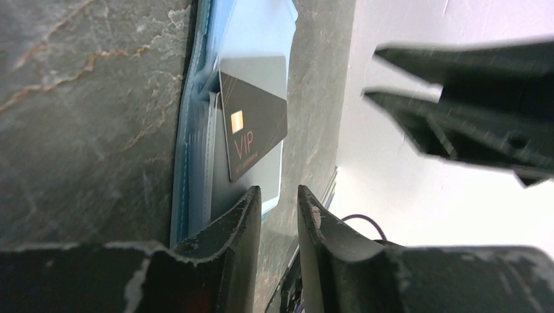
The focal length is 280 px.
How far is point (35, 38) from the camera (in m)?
0.06
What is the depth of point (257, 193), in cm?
13.3
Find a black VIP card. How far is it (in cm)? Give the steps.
Location: (255, 109)
Opposite edges: (252, 58), (257, 161)
Span in the image = sqrt((257 - 252)**2 + (161 - 58)**2) = 103 px
Real span ~ 5.3 cm
Distance from the camera = focal length * real span / span in the image = 280 * 5.3 / 103 = 14.4 cm
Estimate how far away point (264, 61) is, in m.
0.15
